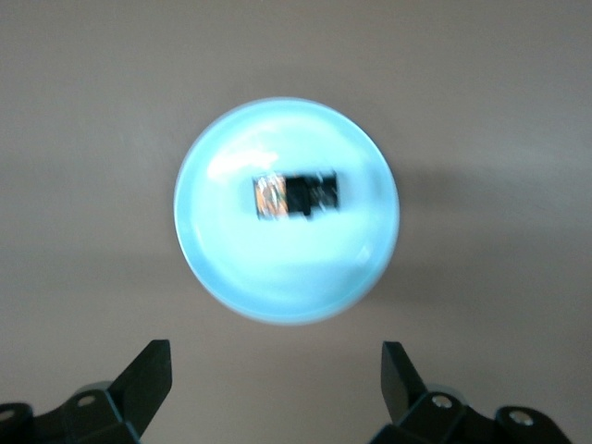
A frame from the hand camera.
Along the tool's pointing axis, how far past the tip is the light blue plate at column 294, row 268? Something like 15.5 centimeters.
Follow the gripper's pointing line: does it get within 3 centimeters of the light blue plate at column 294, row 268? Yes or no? Yes.
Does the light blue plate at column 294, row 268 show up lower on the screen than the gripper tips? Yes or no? No.
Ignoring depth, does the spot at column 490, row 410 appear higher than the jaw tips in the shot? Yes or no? No.
